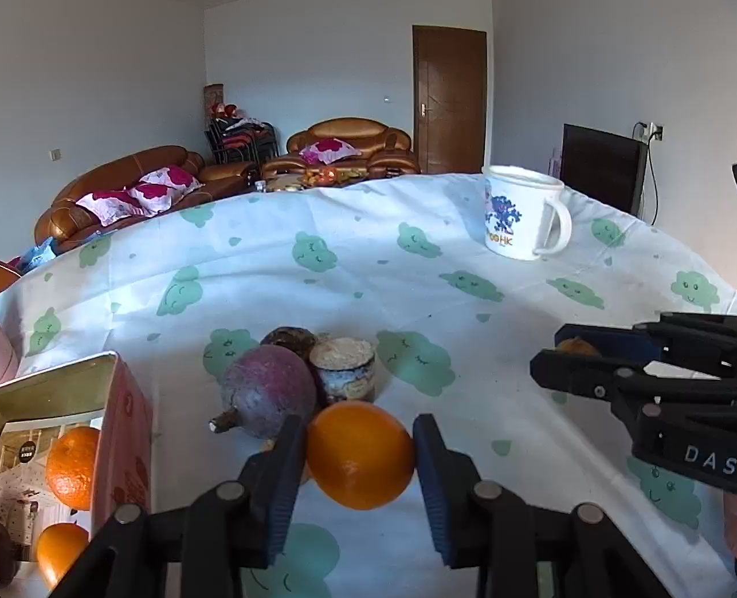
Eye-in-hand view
How far is the purple fruit at [269, 391] from where the picture was taken, in m? Number only.
Answer: 0.15
I want to know how far the spot at pixel [174, 209] is from the camera. In m, please. Number only.
Answer: 2.18
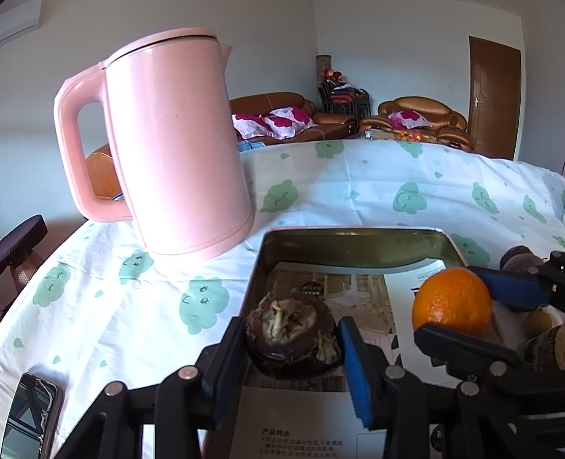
How far is the spot at pixel [202, 362] from where the picture was taken, in m? Number only.
Answer: 0.08
I want to know how far the spot at pixel [490, 181] is from the camera. In m, please. Number only.
Answer: 0.32
